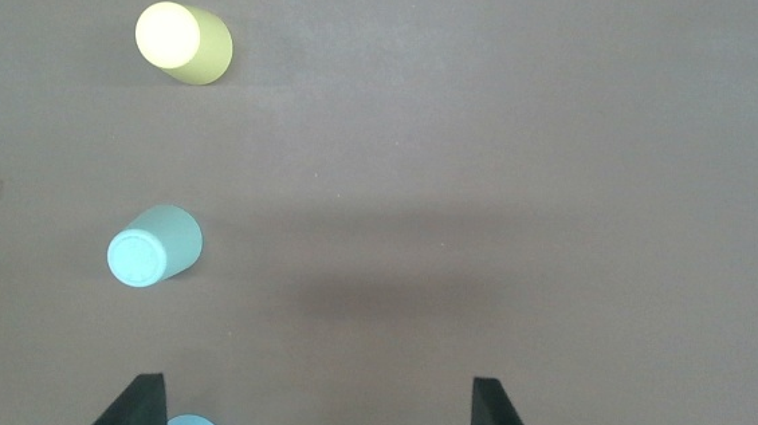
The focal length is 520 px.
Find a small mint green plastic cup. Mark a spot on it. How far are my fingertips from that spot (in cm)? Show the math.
Where the fingertips would meet: pixel (324, 389), depth ~ 16.4 cm
Small mint green plastic cup: pixel (160, 244), depth ~ 47.9 cm
Forward = object depth - fingertip depth = 47.9 - 16.4 = 31.5 cm
Right of the fingertips ~ -17.3 cm
Down from the fingertips ~ -1.9 cm
Total distance = sqrt(forward**2 + right**2 + down**2) = sqrt(31.5**2 + (-17.3)**2 + (-1.9)**2) = 36.0 cm
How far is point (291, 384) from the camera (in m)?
0.59
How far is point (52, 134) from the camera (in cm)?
54.6
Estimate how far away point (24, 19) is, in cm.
52.7
